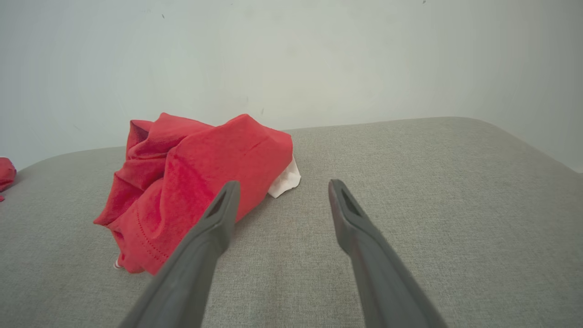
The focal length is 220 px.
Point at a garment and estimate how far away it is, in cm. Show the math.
Pixel: (187, 155)
Opposite edges: (101, 224), (258, 123)
Apparent span = √((258 − 101)² + (224 − 123)²) = 187 px
True span ≈ 17.5 cm
Depth = focal length × true span / apparent span = 220 × 17.5 / 187 = 20.6 cm
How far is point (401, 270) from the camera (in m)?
0.065
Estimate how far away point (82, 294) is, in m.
0.193
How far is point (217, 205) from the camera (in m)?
0.094
